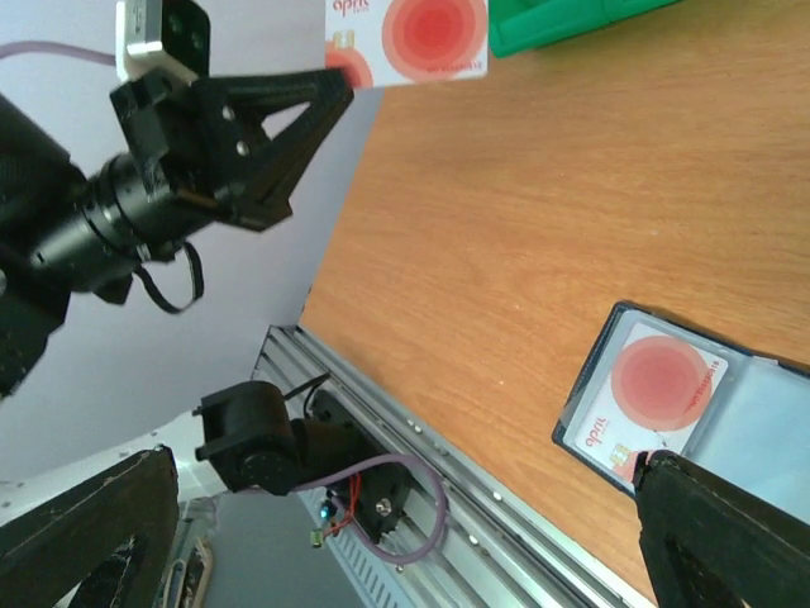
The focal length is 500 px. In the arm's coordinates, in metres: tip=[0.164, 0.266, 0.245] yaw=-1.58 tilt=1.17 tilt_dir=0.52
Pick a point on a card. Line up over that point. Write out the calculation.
Card: pixel (386, 43)
Going straight down, the gripper lands at: (798, 520)
Error right in the picture: about -0.056 m
Error up in the picture: about 0.217 m
Picture right, in the arm's axes = (cos(yaw), sin(yaw)) = (cos(-1.58), sin(-1.58)) = (-0.009, -1.000)
Picture up, in the arm's axes = (-sin(yaw), cos(yaw)) = (1.000, -0.009)
Move = error right * picture right + error up * picture up = -0.056 * (-0.009, -1.000) + 0.217 * (1.000, -0.009) = (0.218, 0.054) m
Goal = tip + move = (0.164, 0.266) + (0.218, 0.054) = (0.382, 0.320) m
Distance to move = sqrt(0.218^2 + 0.054^2) = 0.225 m
Lined up before the move (within 0.02 m)? 0.225 >= 0.02, so no
